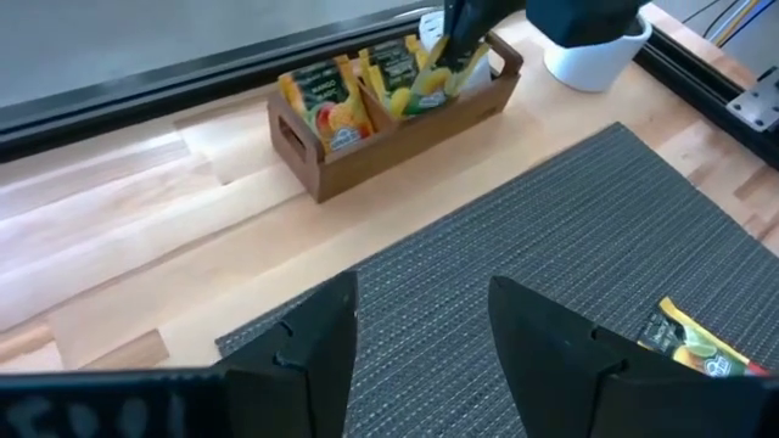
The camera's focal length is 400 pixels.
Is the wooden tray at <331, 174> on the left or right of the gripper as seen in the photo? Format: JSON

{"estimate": "left"}

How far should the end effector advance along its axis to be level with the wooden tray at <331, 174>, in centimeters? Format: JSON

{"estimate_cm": 21.2}

